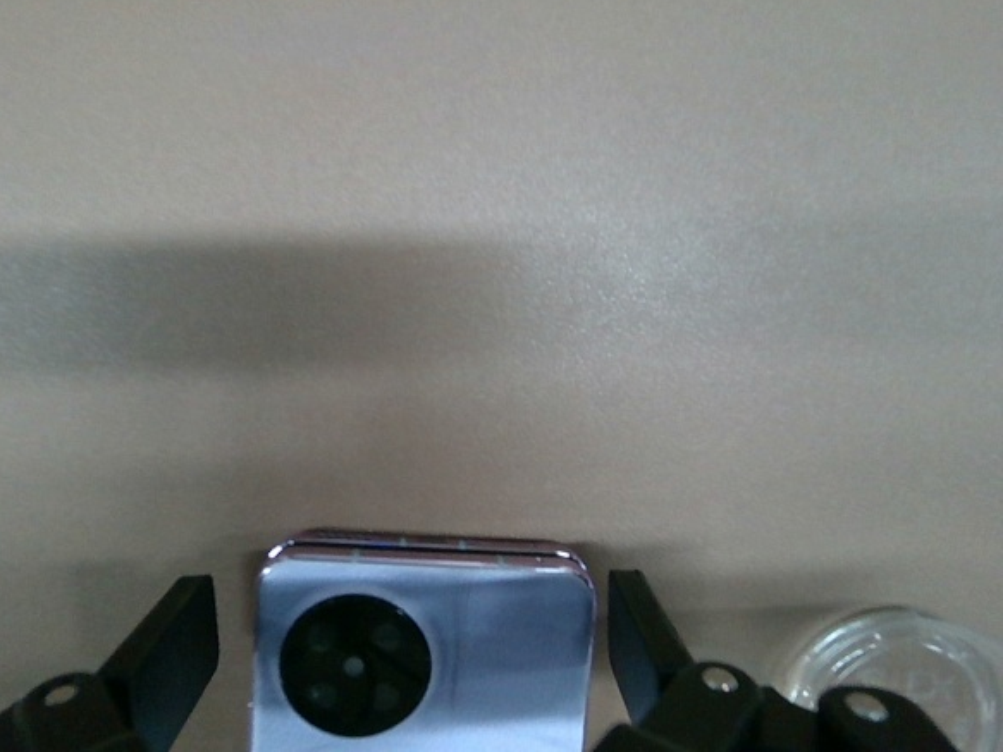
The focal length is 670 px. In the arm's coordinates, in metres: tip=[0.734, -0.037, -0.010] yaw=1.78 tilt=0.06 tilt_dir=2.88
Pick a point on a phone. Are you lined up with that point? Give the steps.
Phone: at (405, 641)
Going straight down, the gripper lands at: (412, 584)
Gap right in the image ≈ -0.001 m
Gap up in the image ≈ -0.005 m
Image right, in the arm's axes = (cos(yaw), sin(yaw)) = (cos(1.78), sin(1.78)) = (-0.208, 0.978)
Image up, in the arm's axes = (-sin(yaw), cos(yaw)) = (-0.978, -0.208)
Move = gap right × image right + gap up × image up = -0.001 × (-0.208, 0.978) + (-0.005) × (-0.978, -0.208) = (0.005, 0.000) m
New position = tip + move = (0.734, -0.037) + (0.005, 0.000) = (0.739, -0.037) m
Distance to move = √(0.005² + 0.000²) = 0.005 m
Lined up (within 0.02 m)? 0.005 < 0.02, so yes
